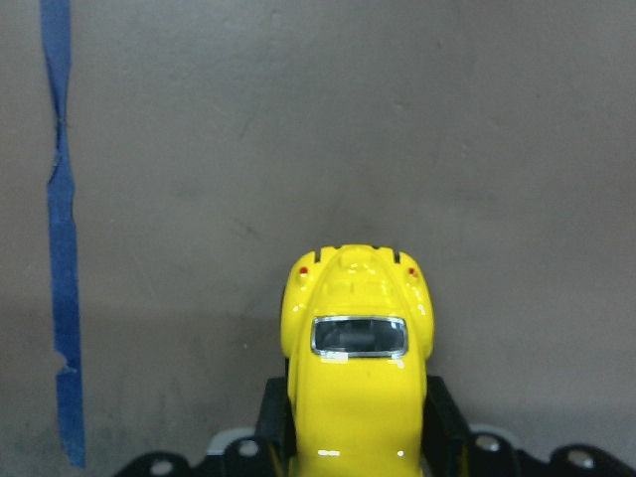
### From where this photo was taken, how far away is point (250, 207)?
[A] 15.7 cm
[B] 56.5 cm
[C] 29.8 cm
A

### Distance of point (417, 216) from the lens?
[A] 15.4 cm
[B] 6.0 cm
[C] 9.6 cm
A

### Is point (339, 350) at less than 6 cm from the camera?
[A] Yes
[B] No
B

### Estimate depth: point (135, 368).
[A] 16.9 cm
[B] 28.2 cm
A

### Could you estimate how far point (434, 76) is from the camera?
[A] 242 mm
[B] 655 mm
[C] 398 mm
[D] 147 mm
D

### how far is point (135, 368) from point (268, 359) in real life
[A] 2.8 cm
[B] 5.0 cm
B

